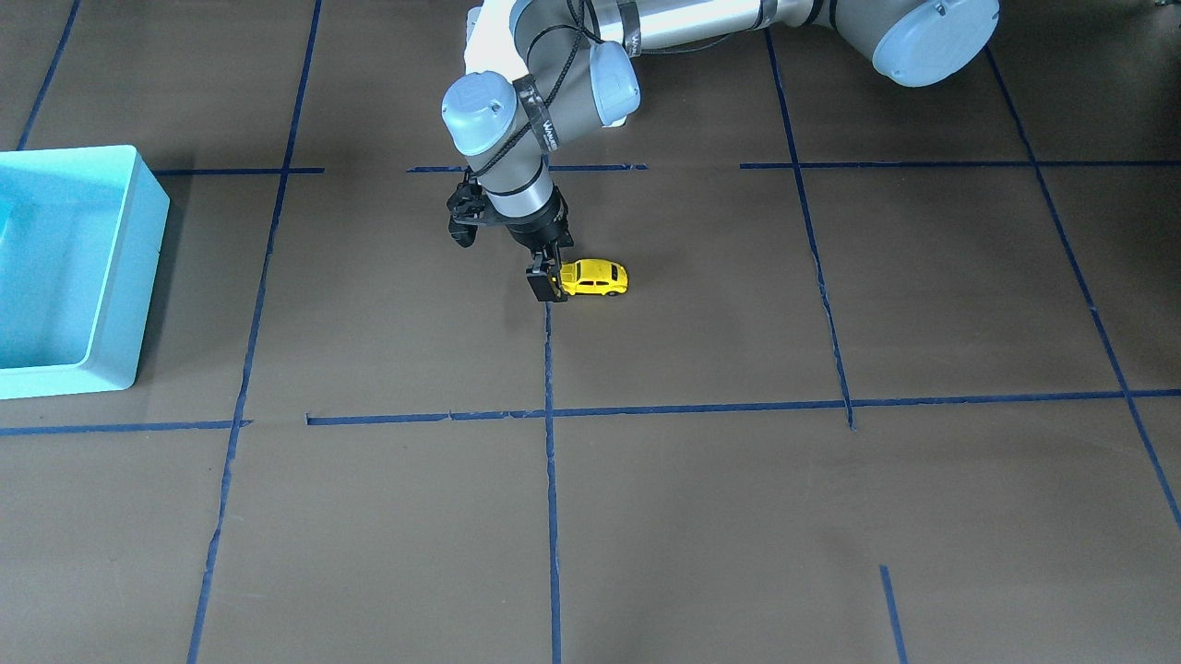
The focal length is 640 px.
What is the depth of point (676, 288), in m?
0.921
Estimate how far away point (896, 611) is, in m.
0.751
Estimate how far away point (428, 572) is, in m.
0.749
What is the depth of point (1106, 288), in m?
0.957
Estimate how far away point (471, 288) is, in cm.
90.5
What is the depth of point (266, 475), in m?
0.786
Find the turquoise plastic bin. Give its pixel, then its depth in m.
(83, 230), 0.910 m
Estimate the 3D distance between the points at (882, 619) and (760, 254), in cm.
50.7
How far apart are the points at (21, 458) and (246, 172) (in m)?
0.474
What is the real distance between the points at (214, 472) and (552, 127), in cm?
58.4
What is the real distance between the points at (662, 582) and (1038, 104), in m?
1.026
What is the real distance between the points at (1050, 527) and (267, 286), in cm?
108.0
